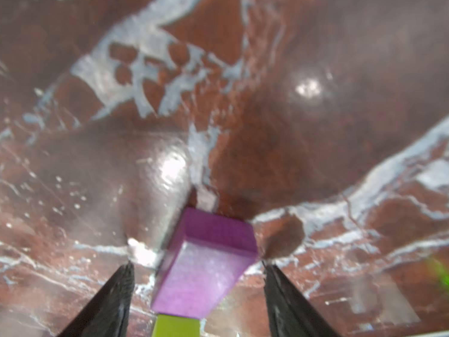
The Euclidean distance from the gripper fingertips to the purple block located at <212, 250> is 3.1 centimeters.
